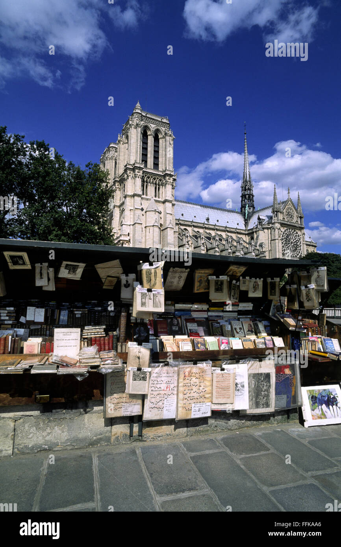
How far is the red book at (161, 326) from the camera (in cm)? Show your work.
Edge pixels: (158, 319), (158, 336)
True size ~ 37.2 cm
Size in the image = 336 - 319 = 17 px
Focal length ~ 270 px
Distance from the camera = focal length * true size / size in the image = 270 * 37.2 / 17 = 590.8 cm
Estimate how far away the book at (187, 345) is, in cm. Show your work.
Edge pixels: (178, 344), (193, 344)
True size ~ 28.6 cm
Size in the image = 193 - 178 = 15 px
Distance from the camera = focal length * true size / size in the image = 270 * 28.6 / 15 = 514.8 cm
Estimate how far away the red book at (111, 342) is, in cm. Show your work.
Edge pixels: (111, 333), (111, 350)
True size ~ 32.6 cm
Size in the image = 350 - 333 = 17 px
Distance from the camera = focal length * true size / size in the image = 270 * 32.6 / 17 = 517.8 cm
